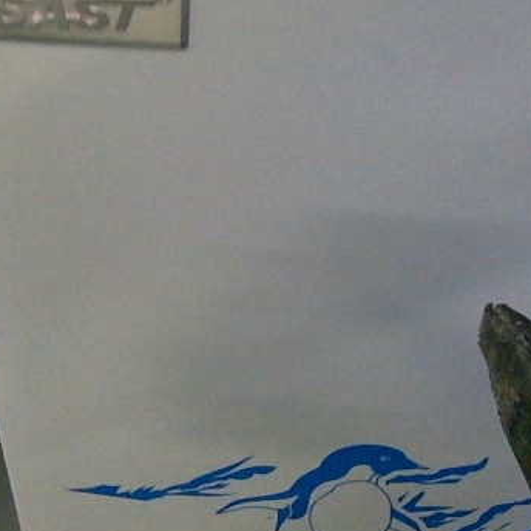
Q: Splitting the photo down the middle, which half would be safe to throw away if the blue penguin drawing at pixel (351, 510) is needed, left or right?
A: Left.
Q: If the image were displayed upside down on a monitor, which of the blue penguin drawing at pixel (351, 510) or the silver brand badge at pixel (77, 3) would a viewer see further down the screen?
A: The silver brand badge.
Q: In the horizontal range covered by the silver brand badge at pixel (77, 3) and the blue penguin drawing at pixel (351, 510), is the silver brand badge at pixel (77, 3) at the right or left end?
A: Left.
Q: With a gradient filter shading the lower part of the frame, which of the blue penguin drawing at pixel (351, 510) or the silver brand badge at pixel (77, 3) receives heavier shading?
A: The blue penguin drawing.
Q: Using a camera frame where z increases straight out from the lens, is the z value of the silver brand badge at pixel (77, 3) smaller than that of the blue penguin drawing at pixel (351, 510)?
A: Yes.
